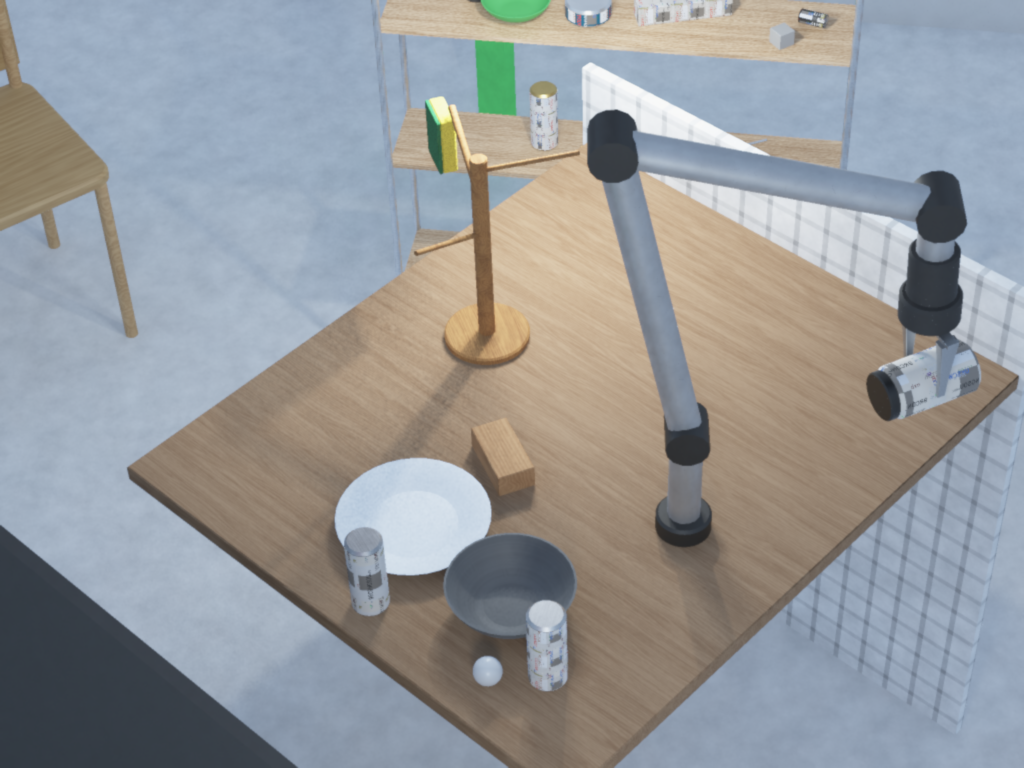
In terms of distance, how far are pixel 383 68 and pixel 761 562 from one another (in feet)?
4.560

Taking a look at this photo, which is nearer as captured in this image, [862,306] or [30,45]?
[862,306]

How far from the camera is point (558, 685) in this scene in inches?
111.20

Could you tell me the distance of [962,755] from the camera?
383.4 centimetres

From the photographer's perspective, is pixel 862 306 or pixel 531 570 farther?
pixel 862 306

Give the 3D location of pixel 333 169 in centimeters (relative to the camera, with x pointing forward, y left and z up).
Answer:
(509.6, 43.0, 51.7)

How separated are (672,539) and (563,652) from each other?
0.967 feet

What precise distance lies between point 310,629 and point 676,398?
1481 millimetres

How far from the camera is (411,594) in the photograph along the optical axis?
296.0 cm

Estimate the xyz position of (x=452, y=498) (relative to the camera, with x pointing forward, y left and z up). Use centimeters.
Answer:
(307.8, 8.7, -16.7)

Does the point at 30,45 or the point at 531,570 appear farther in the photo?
the point at 30,45

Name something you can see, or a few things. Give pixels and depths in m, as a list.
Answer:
- sponge [441, 135]: 3.205 m
- plate [416, 512]: 3.064 m

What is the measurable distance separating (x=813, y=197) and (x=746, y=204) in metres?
0.902

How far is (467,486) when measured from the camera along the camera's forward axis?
307.9 centimetres

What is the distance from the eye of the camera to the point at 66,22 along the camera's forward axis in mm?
5570

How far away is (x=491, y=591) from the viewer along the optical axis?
295.4cm

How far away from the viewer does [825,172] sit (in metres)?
2.563

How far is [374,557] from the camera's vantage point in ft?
9.347
